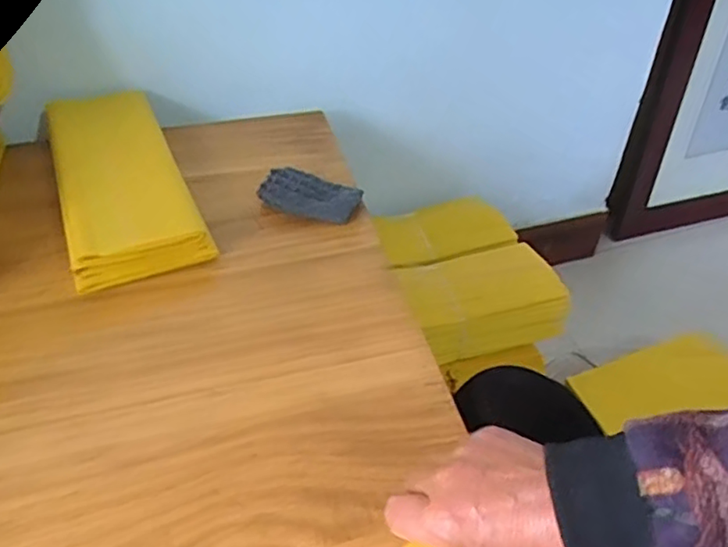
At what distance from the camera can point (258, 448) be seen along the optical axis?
46.0 centimetres

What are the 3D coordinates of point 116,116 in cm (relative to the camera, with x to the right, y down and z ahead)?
(-29.3, -18.7, 73.9)

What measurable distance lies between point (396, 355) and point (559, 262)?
0.976m

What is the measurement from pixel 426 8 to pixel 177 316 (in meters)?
0.749

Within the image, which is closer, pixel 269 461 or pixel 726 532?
pixel 726 532

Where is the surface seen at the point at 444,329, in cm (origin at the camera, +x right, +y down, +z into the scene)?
(11.2, 7.7, 85.9)

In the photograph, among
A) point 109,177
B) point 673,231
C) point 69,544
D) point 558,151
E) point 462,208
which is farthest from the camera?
point 673,231

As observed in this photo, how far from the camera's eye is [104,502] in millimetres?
432

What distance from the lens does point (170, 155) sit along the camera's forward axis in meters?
0.726

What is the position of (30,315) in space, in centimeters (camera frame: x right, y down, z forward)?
(-30.1, 3.8, 56.2)

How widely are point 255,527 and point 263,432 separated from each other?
0.074 m

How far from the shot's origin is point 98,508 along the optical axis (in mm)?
428

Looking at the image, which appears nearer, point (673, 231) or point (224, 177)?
point (224, 177)

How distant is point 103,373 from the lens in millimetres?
514

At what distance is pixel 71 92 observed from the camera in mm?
801

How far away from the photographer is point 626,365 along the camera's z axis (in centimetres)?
99.4

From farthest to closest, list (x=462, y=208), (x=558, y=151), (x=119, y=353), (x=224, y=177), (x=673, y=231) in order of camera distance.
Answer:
(x=673, y=231)
(x=558, y=151)
(x=462, y=208)
(x=224, y=177)
(x=119, y=353)

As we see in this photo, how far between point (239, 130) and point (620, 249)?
3.155 feet

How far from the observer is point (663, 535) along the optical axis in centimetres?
29.2

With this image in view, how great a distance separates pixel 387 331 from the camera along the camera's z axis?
1.793ft

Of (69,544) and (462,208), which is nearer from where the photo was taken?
(69,544)

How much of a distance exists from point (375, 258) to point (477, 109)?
25.03 inches

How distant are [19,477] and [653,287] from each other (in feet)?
4.708
